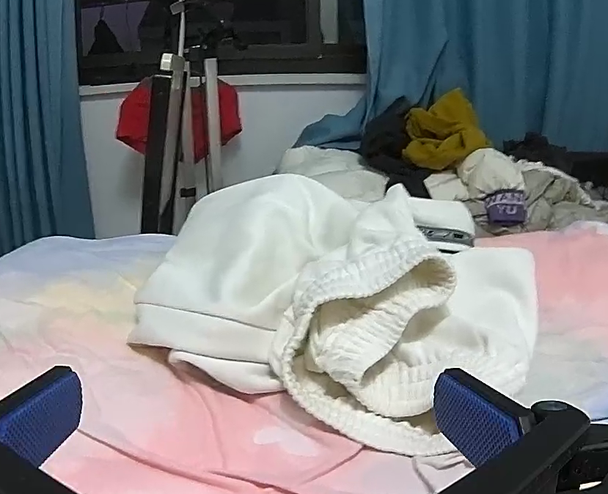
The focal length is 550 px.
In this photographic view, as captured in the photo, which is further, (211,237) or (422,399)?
(211,237)

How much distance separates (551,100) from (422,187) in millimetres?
786

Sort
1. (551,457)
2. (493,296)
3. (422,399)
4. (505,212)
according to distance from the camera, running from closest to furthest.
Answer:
(551,457) → (422,399) → (493,296) → (505,212)

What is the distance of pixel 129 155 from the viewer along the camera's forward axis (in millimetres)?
1810

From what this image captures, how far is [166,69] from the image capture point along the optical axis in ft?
3.343

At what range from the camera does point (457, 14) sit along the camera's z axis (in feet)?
5.421

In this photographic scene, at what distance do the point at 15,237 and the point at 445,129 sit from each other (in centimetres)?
148.0

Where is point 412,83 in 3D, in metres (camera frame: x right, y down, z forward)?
(0.346, -0.509, 1.642)

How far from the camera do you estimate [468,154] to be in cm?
135.0

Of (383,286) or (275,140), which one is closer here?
(383,286)

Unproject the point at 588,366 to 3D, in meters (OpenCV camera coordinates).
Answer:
(0.304, 0.127, 0.514)

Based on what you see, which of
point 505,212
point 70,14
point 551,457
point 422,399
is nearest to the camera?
point 551,457

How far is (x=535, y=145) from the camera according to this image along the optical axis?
58.81 inches

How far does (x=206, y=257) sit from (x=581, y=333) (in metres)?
0.440

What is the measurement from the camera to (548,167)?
4.438 ft

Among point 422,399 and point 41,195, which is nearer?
point 422,399

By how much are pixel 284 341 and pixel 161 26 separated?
5.463 ft

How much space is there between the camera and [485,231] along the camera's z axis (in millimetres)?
1292

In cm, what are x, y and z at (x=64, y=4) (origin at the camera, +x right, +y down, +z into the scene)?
(-77.8, -80.1, 154.5)

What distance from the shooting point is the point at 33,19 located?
5.068 ft

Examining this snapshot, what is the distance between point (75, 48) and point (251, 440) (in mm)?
1639

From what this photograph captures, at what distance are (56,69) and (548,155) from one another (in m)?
1.564

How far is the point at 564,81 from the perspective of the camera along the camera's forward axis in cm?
170.9
